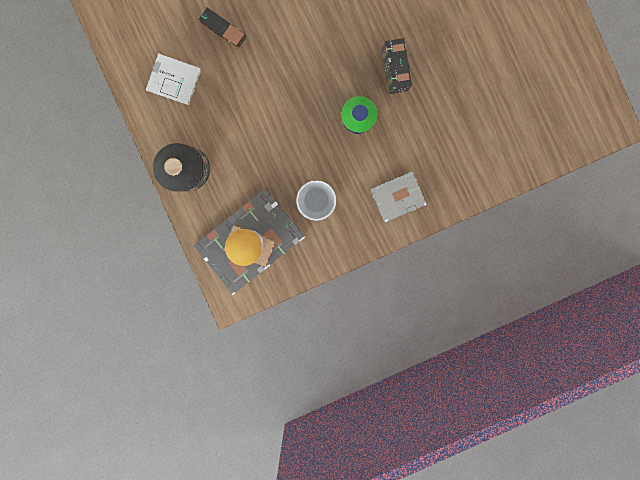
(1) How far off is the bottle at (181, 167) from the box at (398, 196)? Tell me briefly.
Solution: Approximately 0.49 meters.
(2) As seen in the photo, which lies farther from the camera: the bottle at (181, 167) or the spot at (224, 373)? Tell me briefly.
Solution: Probably the spot at (224, 373).
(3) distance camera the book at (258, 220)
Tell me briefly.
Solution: 3.05 meters from the camera.
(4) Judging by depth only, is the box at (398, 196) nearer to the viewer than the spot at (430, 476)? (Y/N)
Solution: Y
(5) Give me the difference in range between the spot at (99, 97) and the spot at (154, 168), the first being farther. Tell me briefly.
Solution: The spot at (99, 97) sits 0.86 meters further back.
